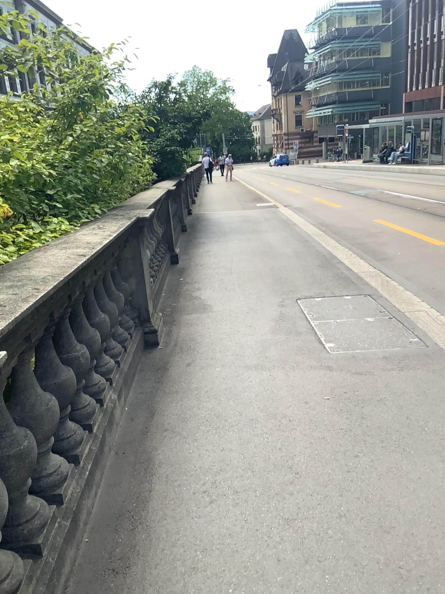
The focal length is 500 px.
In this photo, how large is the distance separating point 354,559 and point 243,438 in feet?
2.93

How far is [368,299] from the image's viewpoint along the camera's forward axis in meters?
4.63

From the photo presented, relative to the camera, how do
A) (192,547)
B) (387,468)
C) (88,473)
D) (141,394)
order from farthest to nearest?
(141,394) > (387,468) > (88,473) > (192,547)

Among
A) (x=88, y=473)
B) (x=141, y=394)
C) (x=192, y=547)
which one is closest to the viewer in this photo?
(x=192, y=547)

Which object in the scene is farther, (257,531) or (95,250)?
(95,250)

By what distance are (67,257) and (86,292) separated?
52cm

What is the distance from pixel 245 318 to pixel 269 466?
202cm

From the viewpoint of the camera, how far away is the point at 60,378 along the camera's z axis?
2.00m

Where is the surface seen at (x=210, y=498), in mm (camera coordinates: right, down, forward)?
(-45, 892, 2121)

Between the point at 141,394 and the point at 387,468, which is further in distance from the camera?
the point at 141,394

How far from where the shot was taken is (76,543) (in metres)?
1.85

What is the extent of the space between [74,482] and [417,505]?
138 cm

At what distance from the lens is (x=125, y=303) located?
3.59 meters

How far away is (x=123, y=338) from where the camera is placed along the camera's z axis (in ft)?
11.2

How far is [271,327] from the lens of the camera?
4.02 metres

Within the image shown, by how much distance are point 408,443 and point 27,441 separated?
179 cm

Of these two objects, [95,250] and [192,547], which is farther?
[95,250]

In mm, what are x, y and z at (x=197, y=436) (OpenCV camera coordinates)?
(-129, 766, 2605)

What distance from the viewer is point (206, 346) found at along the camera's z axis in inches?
148

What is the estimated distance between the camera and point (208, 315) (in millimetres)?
4355

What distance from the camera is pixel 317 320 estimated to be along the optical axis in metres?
4.07

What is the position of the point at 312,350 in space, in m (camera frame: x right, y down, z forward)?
(0.66, 0.43, 3.56)

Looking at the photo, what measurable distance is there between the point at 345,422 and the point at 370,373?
22.7 inches
